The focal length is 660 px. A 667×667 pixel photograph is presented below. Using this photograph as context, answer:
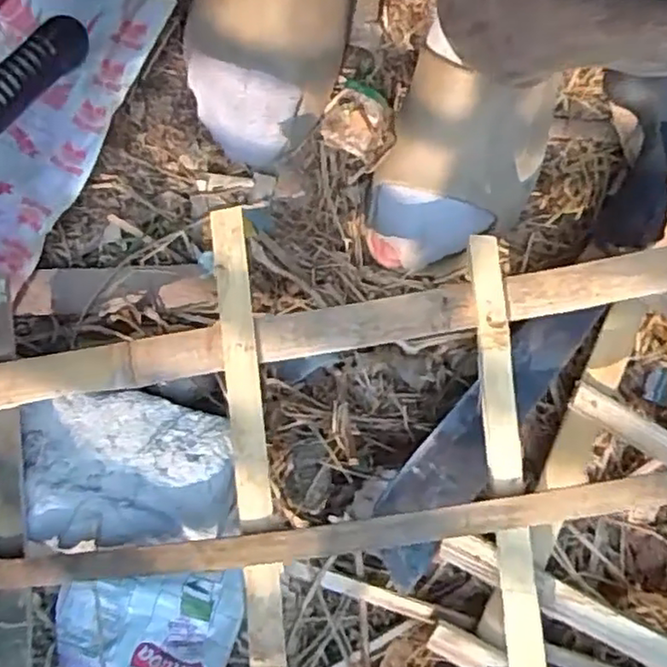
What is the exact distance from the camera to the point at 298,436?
457mm

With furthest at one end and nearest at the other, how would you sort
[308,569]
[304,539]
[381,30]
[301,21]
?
1. [381,30]
2. [301,21]
3. [308,569]
4. [304,539]

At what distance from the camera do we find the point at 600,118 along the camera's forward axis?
50.1 centimetres

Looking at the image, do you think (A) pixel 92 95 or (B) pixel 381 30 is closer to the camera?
(A) pixel 92 95

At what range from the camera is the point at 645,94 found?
0.45 metres

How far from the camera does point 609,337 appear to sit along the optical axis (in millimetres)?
457

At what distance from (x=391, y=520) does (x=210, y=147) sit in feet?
1.00

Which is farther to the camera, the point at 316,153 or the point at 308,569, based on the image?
the point at 316,153

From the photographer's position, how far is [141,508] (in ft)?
1.29

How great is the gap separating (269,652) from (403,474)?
13.3 cm

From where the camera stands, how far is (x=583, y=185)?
496mm

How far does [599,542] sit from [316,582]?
194 mm

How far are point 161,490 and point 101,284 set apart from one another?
0.16m

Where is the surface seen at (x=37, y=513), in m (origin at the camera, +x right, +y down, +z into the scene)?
(-0.181, 0.109, 0.389)

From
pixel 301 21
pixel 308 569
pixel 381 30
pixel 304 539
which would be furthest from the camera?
pixel 381 30

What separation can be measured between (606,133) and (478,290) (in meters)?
0.21

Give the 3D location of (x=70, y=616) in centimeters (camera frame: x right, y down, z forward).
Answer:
(-17.6, 18.6, 42.9)

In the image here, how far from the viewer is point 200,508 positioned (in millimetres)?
396

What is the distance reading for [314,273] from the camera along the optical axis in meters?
0.48

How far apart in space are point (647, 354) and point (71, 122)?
0.45m

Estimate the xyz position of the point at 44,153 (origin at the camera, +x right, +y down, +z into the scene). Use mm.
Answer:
(-213, -133, 458)

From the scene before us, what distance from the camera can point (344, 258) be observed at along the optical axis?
1.600 ft

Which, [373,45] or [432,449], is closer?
[432,449]
